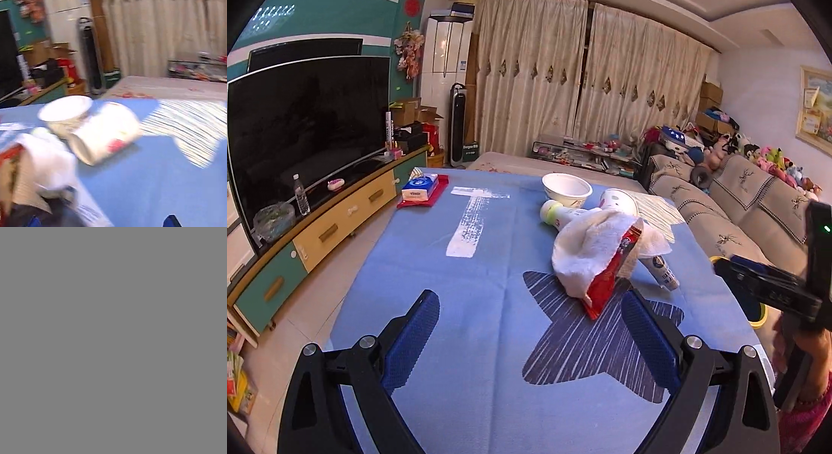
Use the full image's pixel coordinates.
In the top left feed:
- What depth would a depth sensor at the camera report for the tube near (92, 216)? In feet, please. Return JSON.
- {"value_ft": 0.6}
- Tell me which of the spot at (202, 59) and the spot at (112, 185) is more distant from the lens. Return JSON.
- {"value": "spot at (202, 59)"}
- Check which of the spot at (135, 46) and the spot at (217, 124) is farther from the camera. Return JSON.
- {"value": "spot at (135, 46)"}
- Where along the depth axis is the spot at (161, 64), counting from the camera? In feet, please. Return JSON.
- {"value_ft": 9.0}
- Guess how far the spot at (29, 34) is from the lens. In feet, please. Return JSON.
- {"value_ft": 7.8}
- What is the distance between the camera and the spot at (88, 20)? In feet, please. Return JSON.
- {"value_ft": 7.7}
